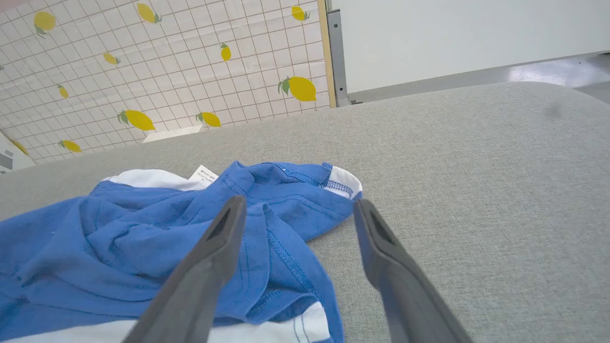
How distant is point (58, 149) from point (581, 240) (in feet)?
4.692

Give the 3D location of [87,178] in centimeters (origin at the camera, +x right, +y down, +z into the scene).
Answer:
(-30.7, 0.9, 36.4)

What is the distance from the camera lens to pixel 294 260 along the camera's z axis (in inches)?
6.97

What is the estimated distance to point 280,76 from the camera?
84.4 centimetres

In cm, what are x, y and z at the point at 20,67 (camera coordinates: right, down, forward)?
(-91.7, -33.9, 79.9)

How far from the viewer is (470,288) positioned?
17.0 centimetres

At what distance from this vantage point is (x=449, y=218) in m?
0.212

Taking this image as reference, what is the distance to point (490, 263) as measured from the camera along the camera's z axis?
18.1cm

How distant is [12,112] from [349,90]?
1243 mm

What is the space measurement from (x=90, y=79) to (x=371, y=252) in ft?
3.558

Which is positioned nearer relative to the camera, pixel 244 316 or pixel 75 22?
pixel 244 316

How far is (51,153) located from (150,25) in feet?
2.390

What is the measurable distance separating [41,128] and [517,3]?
1701 millimetres

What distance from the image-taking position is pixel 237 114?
92.4 centimetres

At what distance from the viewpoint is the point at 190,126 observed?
0.949 metres

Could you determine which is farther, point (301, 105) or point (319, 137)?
point (301, 105)

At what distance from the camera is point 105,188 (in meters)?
0.251

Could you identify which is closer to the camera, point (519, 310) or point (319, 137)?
point (519, 310)

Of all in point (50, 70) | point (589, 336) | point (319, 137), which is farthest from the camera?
point (50, 70)

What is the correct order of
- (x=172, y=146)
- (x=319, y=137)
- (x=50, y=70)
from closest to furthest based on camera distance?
(x=319, y=137)
(x=172, y=146)
(x=50, y=70)

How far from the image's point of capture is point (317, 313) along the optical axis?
15.4cm

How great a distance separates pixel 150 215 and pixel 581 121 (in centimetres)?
42.2

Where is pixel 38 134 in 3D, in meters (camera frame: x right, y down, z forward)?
(-1.013, -0.145, 0.957)
